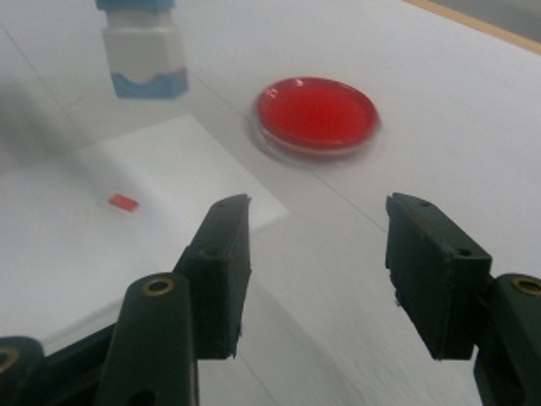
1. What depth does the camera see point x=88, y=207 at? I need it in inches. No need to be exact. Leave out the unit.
7
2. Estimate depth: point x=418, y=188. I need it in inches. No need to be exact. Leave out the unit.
8
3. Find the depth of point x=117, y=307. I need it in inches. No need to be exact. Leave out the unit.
6
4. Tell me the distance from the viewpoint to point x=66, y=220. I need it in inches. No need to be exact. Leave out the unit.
7
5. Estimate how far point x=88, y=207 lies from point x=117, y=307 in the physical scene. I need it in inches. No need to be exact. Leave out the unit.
2
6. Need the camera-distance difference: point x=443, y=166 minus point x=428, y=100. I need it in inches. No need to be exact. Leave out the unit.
-2
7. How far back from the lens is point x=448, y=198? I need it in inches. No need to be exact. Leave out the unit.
8
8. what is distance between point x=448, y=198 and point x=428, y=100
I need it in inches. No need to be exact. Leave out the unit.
4
